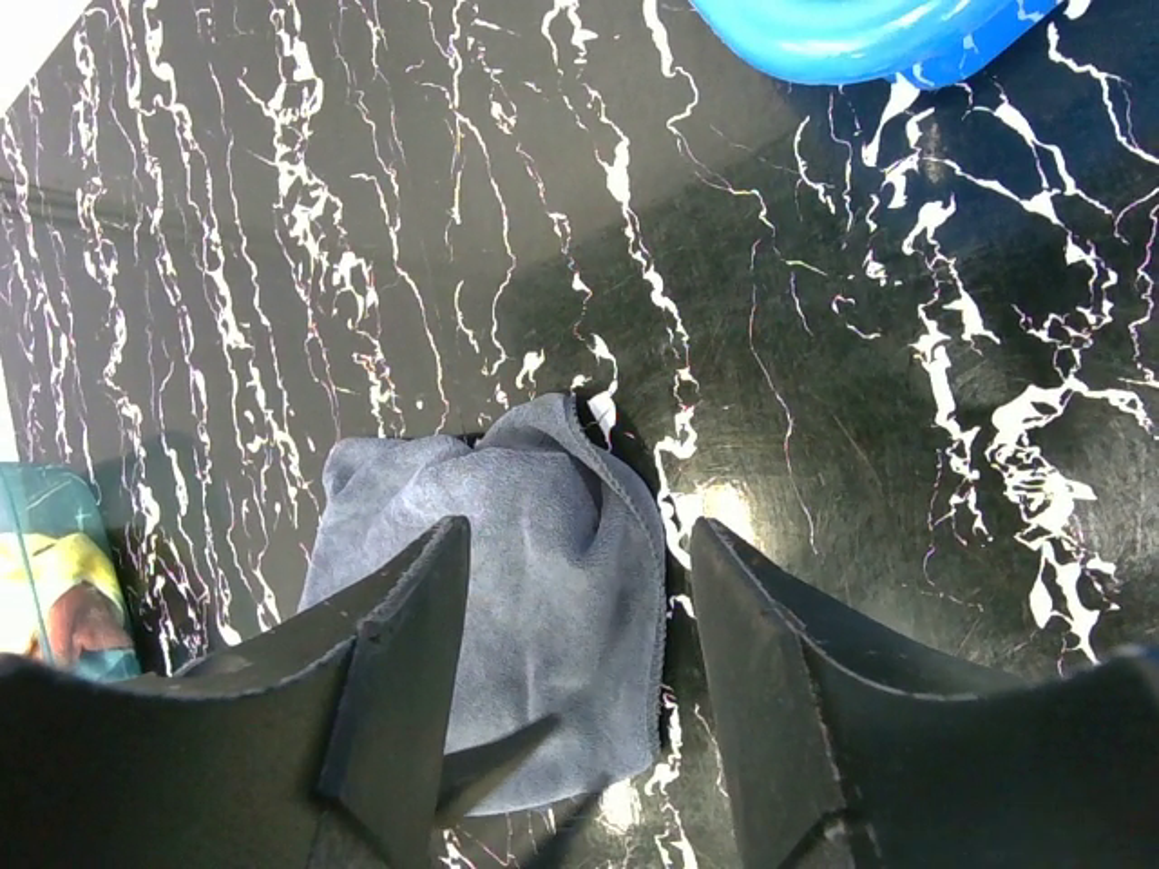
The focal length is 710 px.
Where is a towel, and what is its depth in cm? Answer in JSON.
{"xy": [565, 596], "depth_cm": 32.4}
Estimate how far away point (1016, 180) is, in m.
0.245
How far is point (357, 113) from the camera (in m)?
0.416
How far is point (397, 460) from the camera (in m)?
0.393
